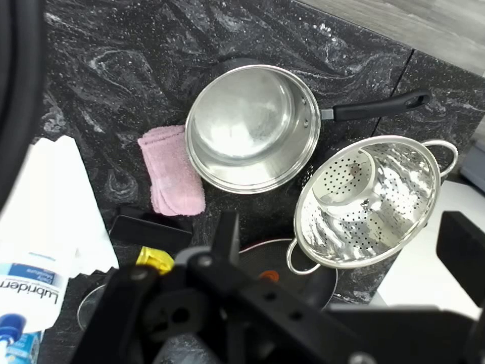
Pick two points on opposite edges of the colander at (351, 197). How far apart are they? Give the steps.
Actual size ≈ 18.9 cm
Opposite edges: (310, 177), (419, 230)
Size in pixels = √((419 − 310)² + (230 − 177)²) = 121 px
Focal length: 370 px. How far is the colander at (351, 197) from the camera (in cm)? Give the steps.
Depth = focal length × actual size ÷ size in pixels = 370 × 18.9 ÷ 121 = 57.8 cm
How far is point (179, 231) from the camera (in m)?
0.607
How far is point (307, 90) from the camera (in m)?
0.460
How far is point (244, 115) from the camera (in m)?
0.559
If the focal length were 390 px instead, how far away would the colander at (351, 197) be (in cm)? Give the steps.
Depth = focal length × actual size ÷ size in pixels = 390 × 18.9 ÷ 121 = 60.9 cm
